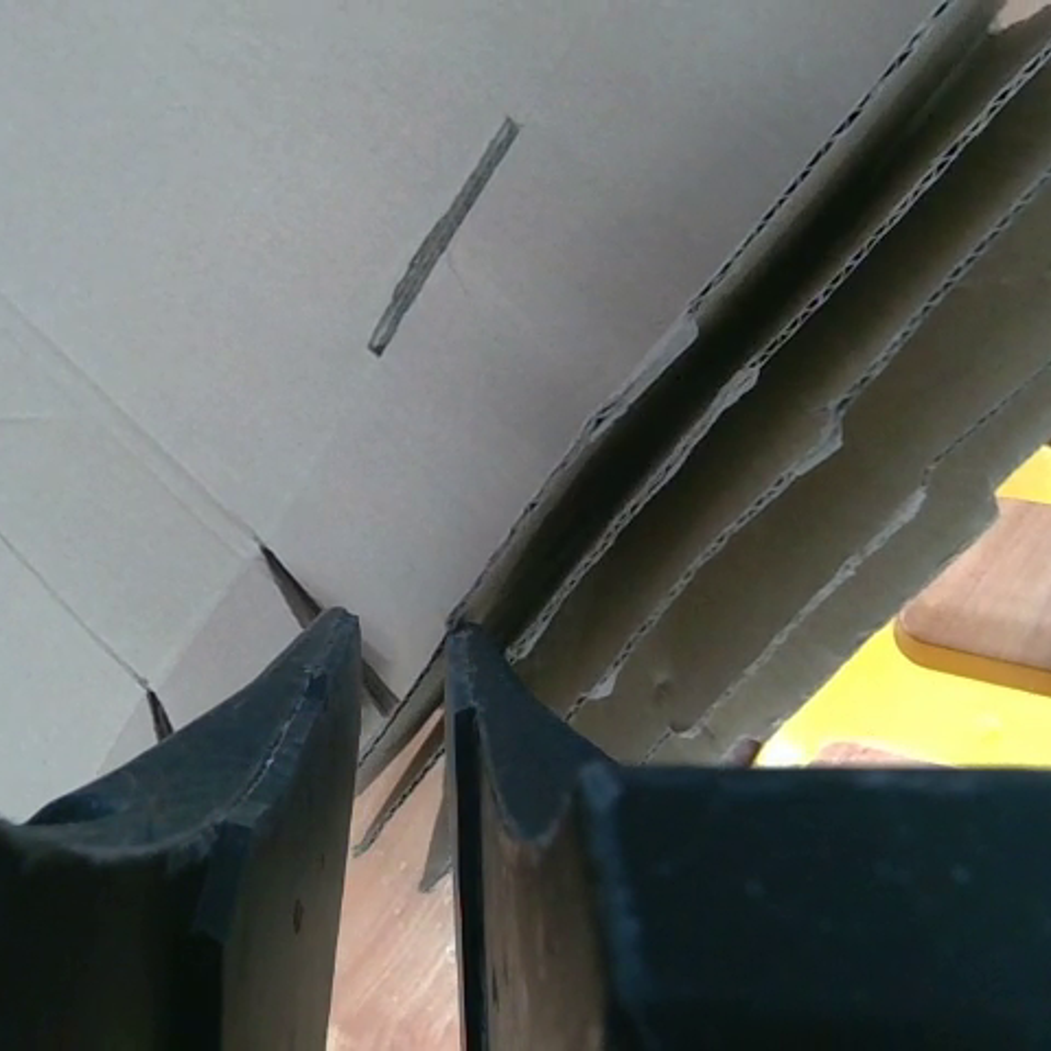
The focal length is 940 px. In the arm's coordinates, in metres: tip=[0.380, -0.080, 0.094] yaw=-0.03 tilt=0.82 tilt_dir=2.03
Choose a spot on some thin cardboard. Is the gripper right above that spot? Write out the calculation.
Thin cardboard: pixel (953, 520)
Spot straight below the gripper: (551, 551)
Gap right in the picture ~ 0.077 m
Gap up in the picture ~ 0.018 m
Picture right, in the arm's axes = (cos(yaw), sin(yaw)) = (cos(-0.03), sin(-0.03)) = (1.000, -0.030)
Picture up, in the arm's axes = (-sin(yaw), cos(yaw)) = (0.030, 1.000)
Move = gap right * picture right + gap up * picture up = 0.077 * (1.000, -0.030) + 0.018 * (0.030, 1.000) = (0.078, 0.016) m
Goal = tip + move = (0.380, -0.080) + (0.078, 0.016) = (0.458, -0.064) m
Distance to move = sqrt(0.078**2 + 0.016**2) = 0.080 m
Lined up (within 0.02 m)? 0.080 >= 0.02, so no
